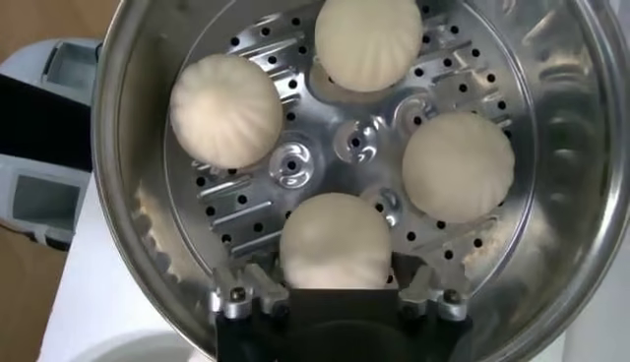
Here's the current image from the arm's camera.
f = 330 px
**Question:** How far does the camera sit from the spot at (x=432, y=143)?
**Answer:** about 8.5 inches

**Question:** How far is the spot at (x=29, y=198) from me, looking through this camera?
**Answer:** about 34.6 inches

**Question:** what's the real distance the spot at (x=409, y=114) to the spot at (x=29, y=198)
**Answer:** about 42.0 inches

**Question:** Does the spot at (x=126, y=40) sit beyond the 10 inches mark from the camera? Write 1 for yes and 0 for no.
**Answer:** 0

